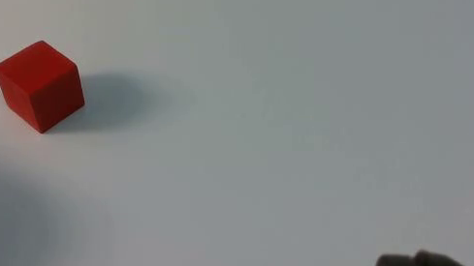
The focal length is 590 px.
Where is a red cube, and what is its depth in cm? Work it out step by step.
Location: (38, 78)
Opposite edges: (19, 51), (63, 118)
Size in the image = sqrt((63 - 19)**2 + (118 - 51)**2) = 80 px
Physical size ~ 6.7 cm
Distance = focal length * physical size / size in the image = 590 * 6.7 / 80 = 49.4 cm
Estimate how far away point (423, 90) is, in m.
0.540
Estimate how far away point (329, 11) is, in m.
0.617
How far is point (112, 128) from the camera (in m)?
0.512
